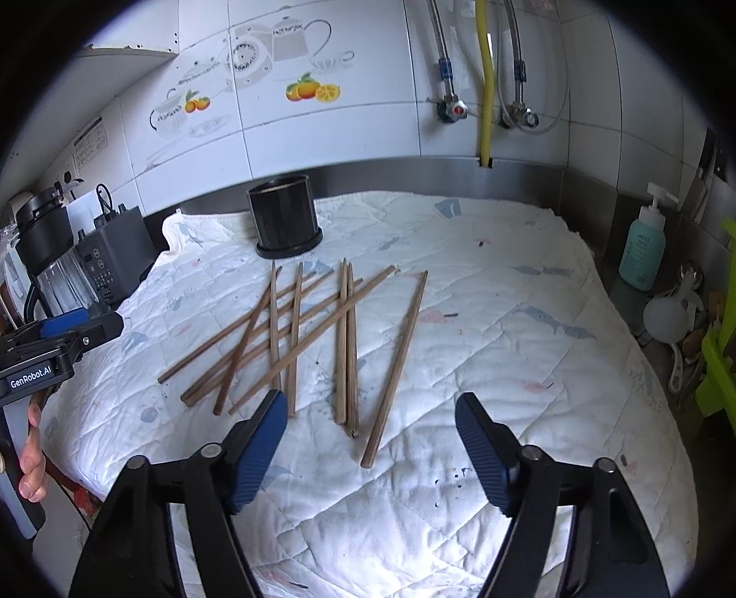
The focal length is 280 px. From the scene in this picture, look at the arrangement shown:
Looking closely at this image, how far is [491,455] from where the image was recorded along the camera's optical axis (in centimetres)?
7.3

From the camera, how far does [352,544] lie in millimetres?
123

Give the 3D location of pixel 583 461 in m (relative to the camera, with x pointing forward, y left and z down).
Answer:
(0.132, -0.145, 0.097)

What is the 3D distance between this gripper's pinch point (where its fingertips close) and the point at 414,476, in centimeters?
7.0

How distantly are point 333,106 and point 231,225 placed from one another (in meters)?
0.310

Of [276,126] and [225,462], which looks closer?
[225,462]

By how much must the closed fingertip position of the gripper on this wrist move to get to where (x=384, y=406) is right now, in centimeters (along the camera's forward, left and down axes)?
(6.1, -1.0, 2.6)

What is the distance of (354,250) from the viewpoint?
40.7 cm

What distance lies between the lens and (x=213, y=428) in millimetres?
191

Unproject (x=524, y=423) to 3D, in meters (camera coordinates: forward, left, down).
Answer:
(0.167, -0.109, 0.075)

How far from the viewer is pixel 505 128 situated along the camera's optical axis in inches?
15.86

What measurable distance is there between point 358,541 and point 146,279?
600 mm

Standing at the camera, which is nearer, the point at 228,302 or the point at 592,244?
the point at 228,302

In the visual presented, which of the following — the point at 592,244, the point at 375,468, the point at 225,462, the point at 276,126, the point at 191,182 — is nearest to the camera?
the point at 225,462

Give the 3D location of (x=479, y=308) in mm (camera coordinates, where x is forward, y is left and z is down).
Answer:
(273, -112, -10)

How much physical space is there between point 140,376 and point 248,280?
8.00 inches

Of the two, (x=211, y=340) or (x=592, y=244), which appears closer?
(x=211, y=340)

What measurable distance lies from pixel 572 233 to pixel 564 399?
31.7 cm

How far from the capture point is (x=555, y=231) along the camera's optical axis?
0.378m

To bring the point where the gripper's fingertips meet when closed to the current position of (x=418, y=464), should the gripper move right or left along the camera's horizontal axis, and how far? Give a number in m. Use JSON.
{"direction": "right", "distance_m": 0.030}

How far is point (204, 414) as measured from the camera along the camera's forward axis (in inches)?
7.92

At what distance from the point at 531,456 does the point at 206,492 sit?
0.294ft

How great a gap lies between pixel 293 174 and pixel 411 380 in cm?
44.3

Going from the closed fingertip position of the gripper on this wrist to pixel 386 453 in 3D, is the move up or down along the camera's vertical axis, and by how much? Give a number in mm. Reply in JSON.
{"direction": "down", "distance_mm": 52}

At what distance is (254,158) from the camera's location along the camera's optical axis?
0.461 metres

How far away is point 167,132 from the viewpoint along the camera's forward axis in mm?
396

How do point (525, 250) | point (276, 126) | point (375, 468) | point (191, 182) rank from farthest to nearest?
point (191, 182) → point (276, 126) → point (525, 250) → point (375, 468)
